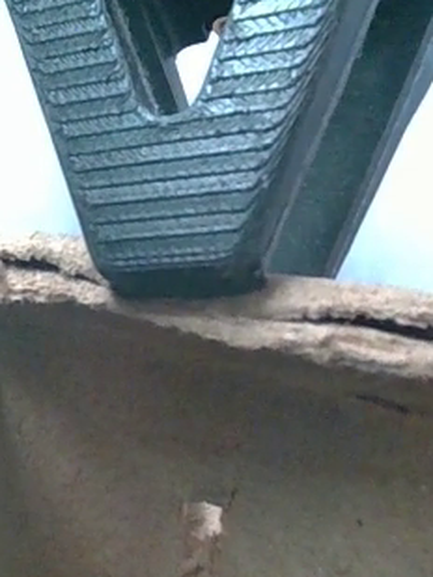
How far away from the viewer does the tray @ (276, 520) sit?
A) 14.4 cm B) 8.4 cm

B

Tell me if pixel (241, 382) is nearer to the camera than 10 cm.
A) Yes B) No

A

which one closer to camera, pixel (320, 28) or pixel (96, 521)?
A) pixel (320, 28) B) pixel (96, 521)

A

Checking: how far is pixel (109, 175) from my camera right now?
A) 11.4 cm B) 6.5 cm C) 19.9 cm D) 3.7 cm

B

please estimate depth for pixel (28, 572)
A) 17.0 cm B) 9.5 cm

B

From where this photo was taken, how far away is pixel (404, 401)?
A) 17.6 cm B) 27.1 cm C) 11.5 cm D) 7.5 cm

D

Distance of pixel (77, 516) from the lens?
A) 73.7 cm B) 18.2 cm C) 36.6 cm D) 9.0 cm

D

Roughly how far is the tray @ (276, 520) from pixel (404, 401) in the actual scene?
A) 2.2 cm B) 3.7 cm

A

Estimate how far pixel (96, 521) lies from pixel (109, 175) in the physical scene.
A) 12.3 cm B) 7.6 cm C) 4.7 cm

C

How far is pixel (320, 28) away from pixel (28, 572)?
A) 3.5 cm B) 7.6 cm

B

